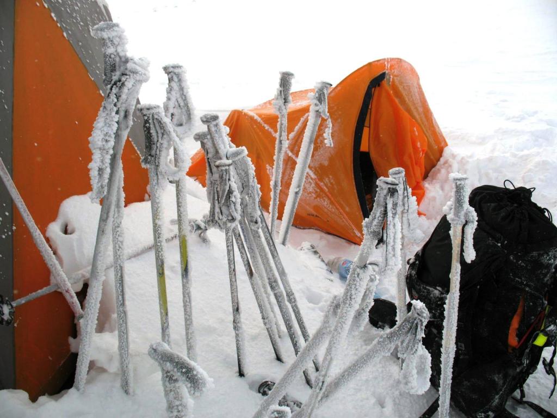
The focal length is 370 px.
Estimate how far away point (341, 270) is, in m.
2.805
